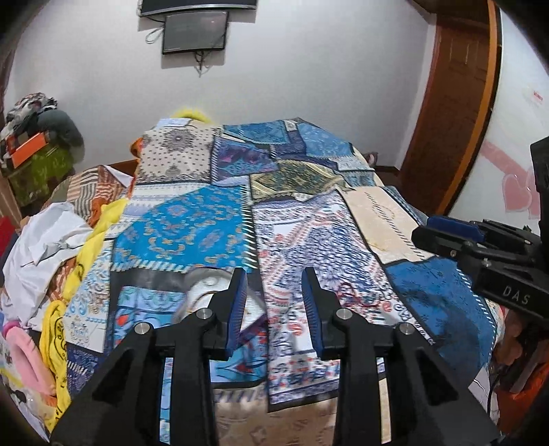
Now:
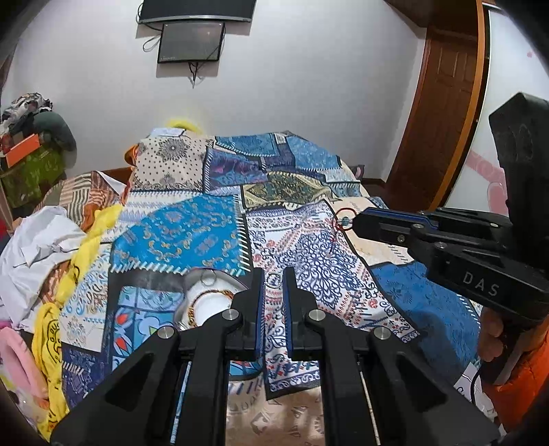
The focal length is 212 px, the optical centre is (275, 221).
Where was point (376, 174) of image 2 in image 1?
[390, 161]
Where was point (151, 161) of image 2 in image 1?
[156, 153]
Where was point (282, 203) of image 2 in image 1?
[292, 194]
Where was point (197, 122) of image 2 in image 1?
[205, 111]
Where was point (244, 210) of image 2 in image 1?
[251, 201]
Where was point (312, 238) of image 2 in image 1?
[323, 233]
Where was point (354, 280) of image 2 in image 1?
[368, 280]
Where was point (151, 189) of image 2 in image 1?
[157, 181]
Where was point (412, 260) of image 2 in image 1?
[429, 257]
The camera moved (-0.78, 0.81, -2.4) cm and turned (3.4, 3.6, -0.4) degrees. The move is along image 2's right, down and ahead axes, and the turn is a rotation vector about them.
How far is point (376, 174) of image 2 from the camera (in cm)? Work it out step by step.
Match in image 1: (390, 161)
Lens distortion: too large to triangulate
Depth by eye ≈ 216.7 cm
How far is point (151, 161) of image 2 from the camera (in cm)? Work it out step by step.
Match in image 1: (156, 153)
Lens distortion: too large to triangulate
Depth by eye ≈ 52.6 cm
